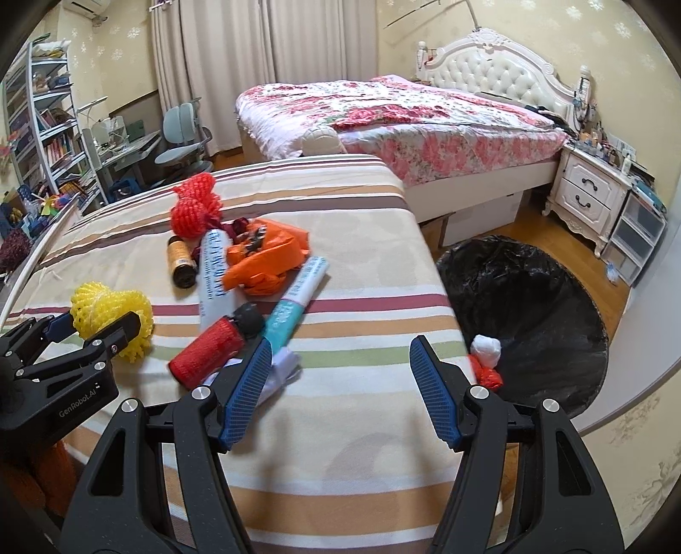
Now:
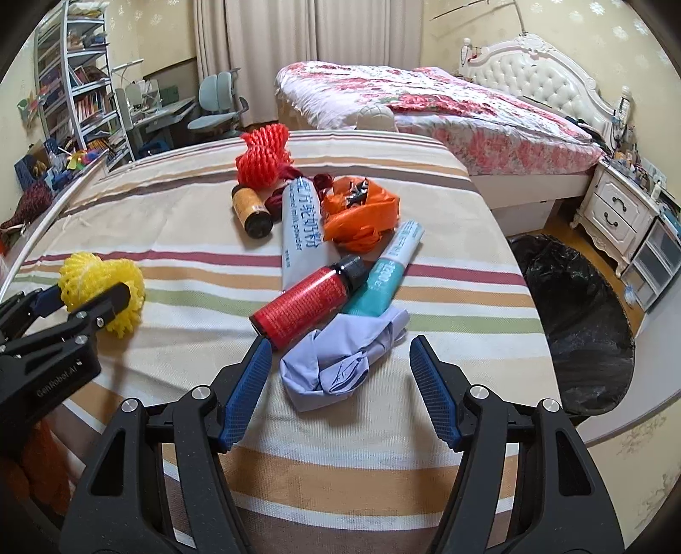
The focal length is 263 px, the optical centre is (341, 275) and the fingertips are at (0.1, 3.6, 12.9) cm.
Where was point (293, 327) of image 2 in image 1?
[199, 371]
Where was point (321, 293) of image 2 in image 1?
[218, 341]
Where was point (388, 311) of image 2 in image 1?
[279, 352]
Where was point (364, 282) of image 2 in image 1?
[263, 325]
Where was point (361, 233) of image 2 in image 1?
[254, 281]
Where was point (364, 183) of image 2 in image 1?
[262, 228]
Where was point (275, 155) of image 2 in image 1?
[201, 204]
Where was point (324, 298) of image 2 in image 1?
[220, 345]
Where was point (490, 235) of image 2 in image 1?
[409, 255]
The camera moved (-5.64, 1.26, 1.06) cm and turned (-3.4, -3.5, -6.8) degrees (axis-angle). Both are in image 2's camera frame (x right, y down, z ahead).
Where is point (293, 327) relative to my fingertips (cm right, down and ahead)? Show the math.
Same point in image 1: (199, 371)
Lens distortion: too large to triangulate
Estimated depth ≈ 12.4 cm
Right of the camera = (x - centre x) · depth / focal length = (293 - 341) · 12.4 / 263 = -2.3 cm
Down from the camera = (y - centre y) · depth / focal length = (327 - 275) · 12.4 / 263 = 2.5 cm
Offset = (right, down, depth) - fingertips = (-2.3, 2.5, 12.4) - (0.1, 3.6, 12.9) = (-2.4, -1.1, -0.5) cm
Between the fingers? maybe
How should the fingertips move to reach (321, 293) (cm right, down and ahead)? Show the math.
Same point in image 1: (218, 341)
Lens distortion: too large to triangulate
Estimated depth ≈ 13.3 cm
Right of the camera = (x - centre x) · depth / focal length = (321 - 341) · 13.3 / 263 = -1.0 cm
Down from the camera = (y - centre y) · depth / focal length = (293 - 275) · 13.3 / 263 = 0.9 cm
Offset = (right, down, depth) - fingertips = (-1.0, 0.9, 13.3) - (0.1, 3.6, 12.9) = (-1.1, -2.7, 0.4) cm
Between the fingers? no
